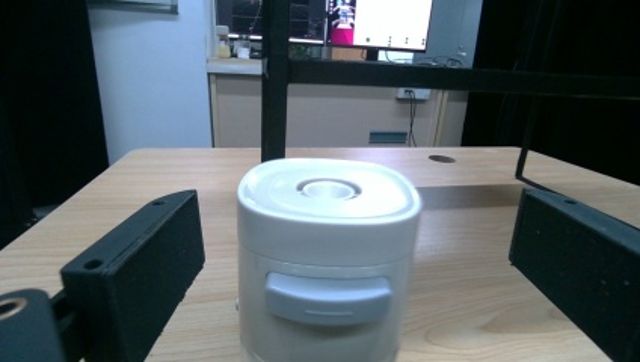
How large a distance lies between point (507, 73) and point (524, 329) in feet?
0.624

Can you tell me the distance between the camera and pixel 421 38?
1.971 meters

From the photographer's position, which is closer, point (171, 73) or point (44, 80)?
point (44, 80)

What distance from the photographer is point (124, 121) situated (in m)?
1.486

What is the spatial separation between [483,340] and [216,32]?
163.6cm

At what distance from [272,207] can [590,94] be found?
31.2 cm

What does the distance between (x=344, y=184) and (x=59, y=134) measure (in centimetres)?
155.1

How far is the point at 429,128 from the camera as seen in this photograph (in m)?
1.859

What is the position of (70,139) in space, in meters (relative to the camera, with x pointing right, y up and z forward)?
(-0.985, 0.165, 1.280)

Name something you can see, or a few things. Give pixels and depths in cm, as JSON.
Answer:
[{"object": "lit monitor", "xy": [378, 23], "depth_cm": 191.2}]

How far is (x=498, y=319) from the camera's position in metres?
0.237

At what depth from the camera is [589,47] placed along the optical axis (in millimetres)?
1269

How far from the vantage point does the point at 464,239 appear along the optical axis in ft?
1.142

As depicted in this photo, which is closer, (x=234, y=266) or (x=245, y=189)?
(x=245, y=189)

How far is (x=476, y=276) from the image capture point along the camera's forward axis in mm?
285

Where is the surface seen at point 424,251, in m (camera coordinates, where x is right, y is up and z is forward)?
(0.103, -0.069, 0.323)

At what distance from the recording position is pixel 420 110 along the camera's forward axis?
1808 mm

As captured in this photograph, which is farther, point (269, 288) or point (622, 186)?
point (622, 186)
